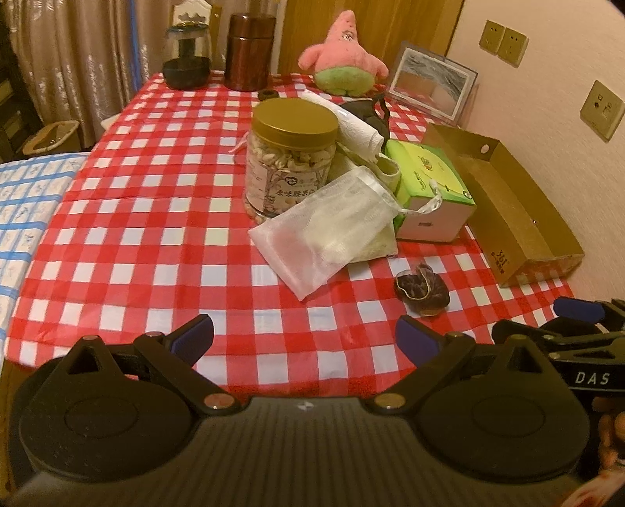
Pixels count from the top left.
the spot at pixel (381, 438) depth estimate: 4.8 centimeters
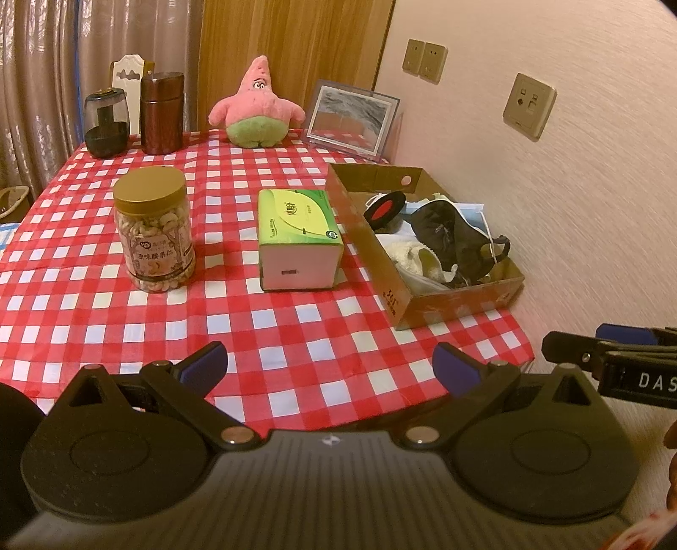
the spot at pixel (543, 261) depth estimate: 37.8 centimeters
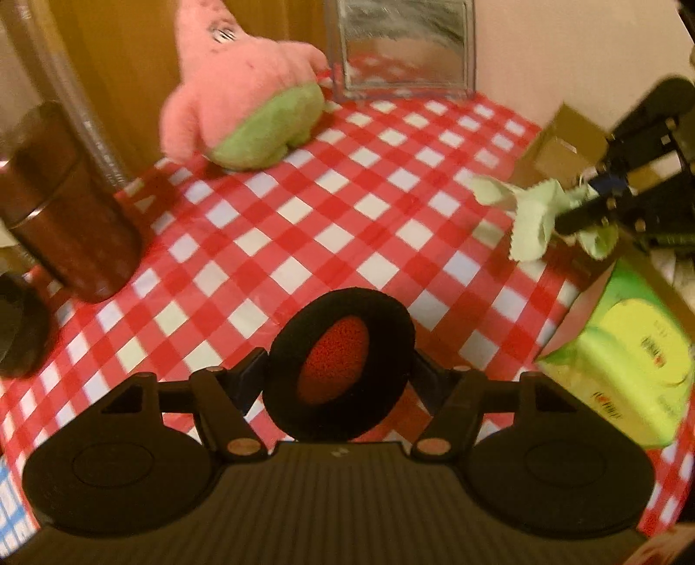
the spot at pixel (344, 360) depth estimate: 14.7 centimeters
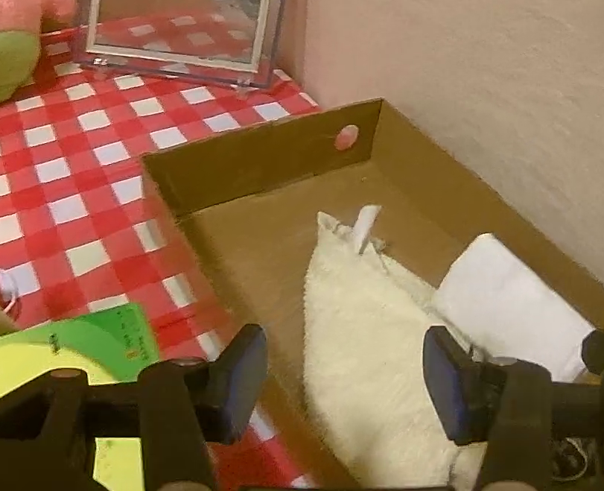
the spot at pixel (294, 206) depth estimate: 42.7 centimeters
